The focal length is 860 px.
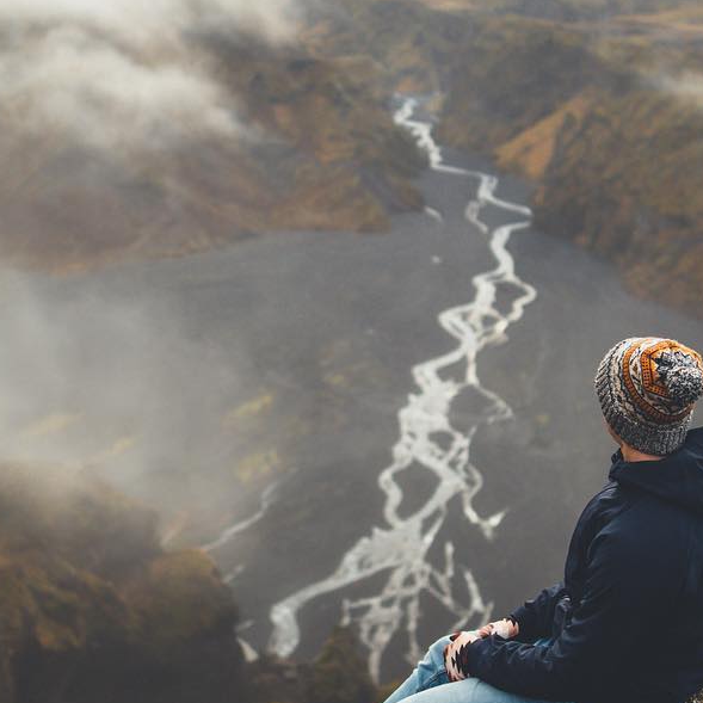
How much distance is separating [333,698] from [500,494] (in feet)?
111

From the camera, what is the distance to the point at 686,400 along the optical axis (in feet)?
15.7

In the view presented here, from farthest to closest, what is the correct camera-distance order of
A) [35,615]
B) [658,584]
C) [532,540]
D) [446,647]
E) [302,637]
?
[532,540]
[302,637]
[35,615]
[446,647]
[658,584]

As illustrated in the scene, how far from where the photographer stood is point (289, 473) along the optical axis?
76.1m

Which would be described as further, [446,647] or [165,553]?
[165,553]

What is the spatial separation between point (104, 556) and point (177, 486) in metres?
21.4

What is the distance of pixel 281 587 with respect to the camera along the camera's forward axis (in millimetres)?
60931

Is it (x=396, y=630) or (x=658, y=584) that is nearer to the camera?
(x=658, y=584)

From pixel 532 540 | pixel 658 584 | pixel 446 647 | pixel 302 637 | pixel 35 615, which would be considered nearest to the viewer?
pixel 658 584

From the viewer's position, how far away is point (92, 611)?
145ft

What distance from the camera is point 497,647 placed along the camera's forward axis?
17.4 ft

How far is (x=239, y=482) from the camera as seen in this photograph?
74.1 meters

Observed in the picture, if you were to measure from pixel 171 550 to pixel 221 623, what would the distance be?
11.9 metres

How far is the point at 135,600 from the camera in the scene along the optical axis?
48329 mm

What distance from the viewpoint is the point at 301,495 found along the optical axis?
72.5 meters

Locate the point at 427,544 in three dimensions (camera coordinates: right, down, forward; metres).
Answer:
(5.95, 15.17, 66.51)

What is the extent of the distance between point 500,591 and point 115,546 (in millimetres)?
26628

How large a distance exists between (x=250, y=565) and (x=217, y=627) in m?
14.9

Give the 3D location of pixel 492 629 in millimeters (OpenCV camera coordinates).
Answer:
(962, 1911, 5837)

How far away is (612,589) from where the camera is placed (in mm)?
4744

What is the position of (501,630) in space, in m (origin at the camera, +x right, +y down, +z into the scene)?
(1.05, 1.96, 5.94)

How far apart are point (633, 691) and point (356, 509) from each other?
6680 cm
